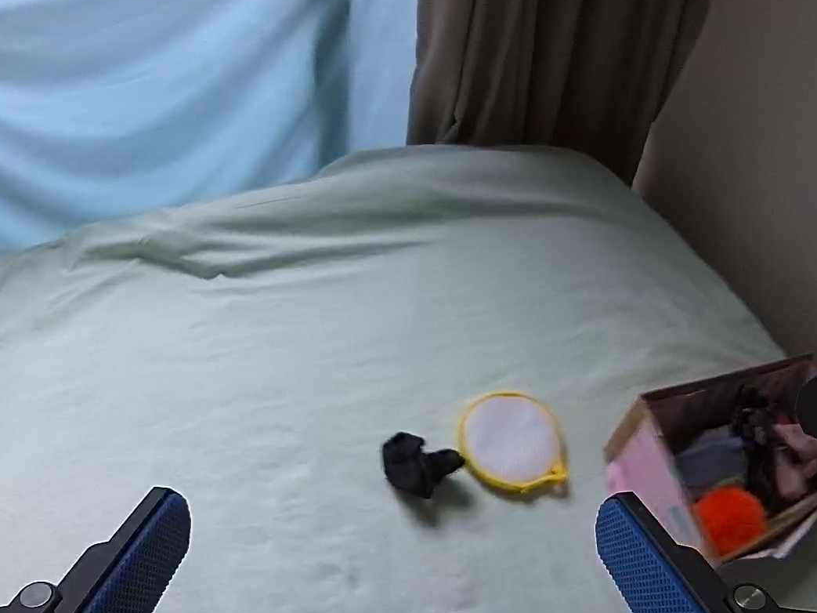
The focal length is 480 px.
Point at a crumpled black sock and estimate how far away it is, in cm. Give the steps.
Location: (421, 466)
Edges: (407, 496), (426, 447)
Size in pixels = sqrt((426 - 407)**2 + (496 - 447)**2) = 53 px
Actual size ~ 4.4 cm
Distance from the camera = focal length * actual size / size in pixels = 480 * 4.4 / 53 = 39.8 cm
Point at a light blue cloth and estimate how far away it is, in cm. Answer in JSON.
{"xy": [98, 81], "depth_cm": 60.6}
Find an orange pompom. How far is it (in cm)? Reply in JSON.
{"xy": [730, 517], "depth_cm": 31.3}
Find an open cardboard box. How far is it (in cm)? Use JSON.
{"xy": [644, 462], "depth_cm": 37.5}
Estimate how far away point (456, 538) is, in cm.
38.6
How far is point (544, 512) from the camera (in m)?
0.404
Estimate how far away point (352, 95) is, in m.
0.837
